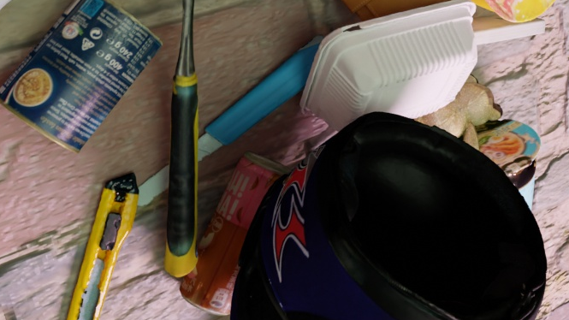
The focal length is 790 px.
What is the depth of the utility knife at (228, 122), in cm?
73.8
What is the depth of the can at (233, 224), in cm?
74.4
